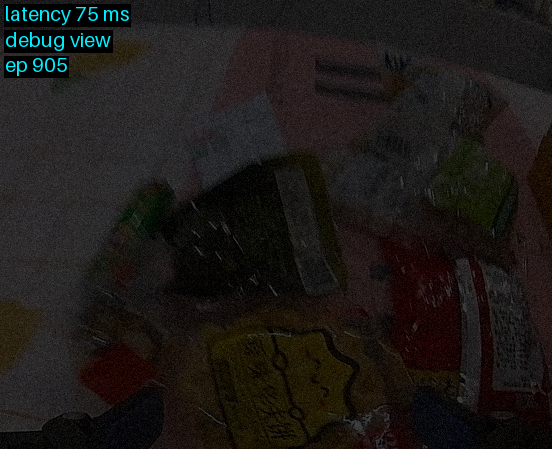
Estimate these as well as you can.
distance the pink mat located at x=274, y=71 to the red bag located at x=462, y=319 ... 279 millimeters
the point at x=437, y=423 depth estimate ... 109 millimeters
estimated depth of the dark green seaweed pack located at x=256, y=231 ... 209 millimeters
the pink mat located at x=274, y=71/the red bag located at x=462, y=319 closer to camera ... the red bag
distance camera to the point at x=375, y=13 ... 1272 millimeters
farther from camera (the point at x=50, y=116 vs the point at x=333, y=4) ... the point at x=333, y=4
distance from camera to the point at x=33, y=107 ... 330 millimeters
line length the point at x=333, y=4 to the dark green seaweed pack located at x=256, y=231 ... 1285 millimeters
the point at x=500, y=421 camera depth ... 88 millimeters
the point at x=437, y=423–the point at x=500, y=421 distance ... 25 millimeters
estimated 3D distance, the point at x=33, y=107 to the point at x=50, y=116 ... 30 millimeters
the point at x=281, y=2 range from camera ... 1274 millimeters
